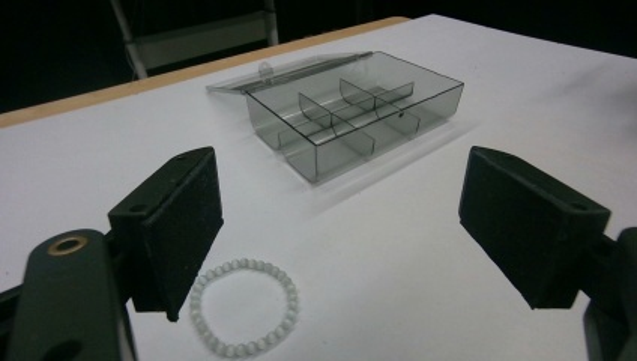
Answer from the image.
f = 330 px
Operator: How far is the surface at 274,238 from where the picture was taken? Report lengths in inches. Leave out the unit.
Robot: 9.5
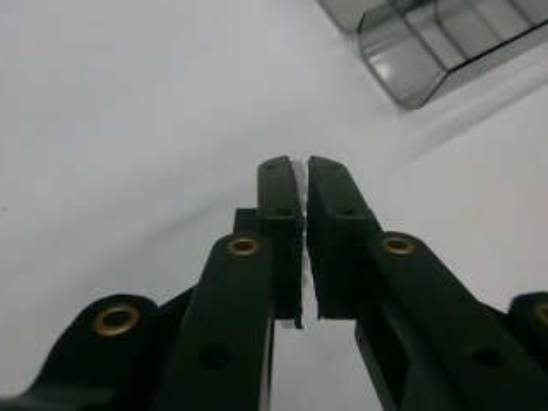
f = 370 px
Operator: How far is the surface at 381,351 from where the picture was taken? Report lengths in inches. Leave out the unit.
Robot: 2.9
